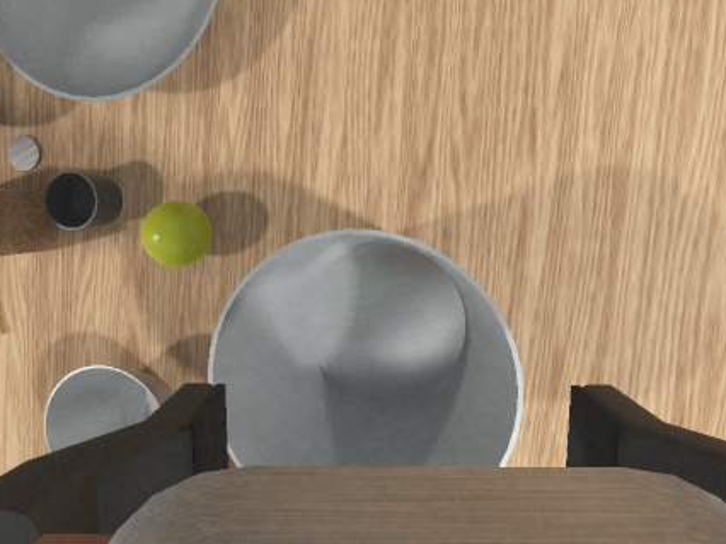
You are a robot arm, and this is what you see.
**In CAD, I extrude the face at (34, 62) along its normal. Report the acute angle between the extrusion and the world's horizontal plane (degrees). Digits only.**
39

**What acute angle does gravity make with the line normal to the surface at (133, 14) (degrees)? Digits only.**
0

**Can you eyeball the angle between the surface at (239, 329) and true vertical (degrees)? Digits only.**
6

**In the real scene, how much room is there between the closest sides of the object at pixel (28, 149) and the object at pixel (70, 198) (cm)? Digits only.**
4

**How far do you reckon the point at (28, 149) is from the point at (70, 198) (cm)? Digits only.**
5

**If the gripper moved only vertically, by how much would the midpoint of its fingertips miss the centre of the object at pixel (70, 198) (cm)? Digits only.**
23

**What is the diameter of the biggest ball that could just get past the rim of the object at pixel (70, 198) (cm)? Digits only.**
4

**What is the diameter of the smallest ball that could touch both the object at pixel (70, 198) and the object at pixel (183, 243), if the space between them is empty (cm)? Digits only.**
3

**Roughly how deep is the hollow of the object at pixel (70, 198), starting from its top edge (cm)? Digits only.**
2

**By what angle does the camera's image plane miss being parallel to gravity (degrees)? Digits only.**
78

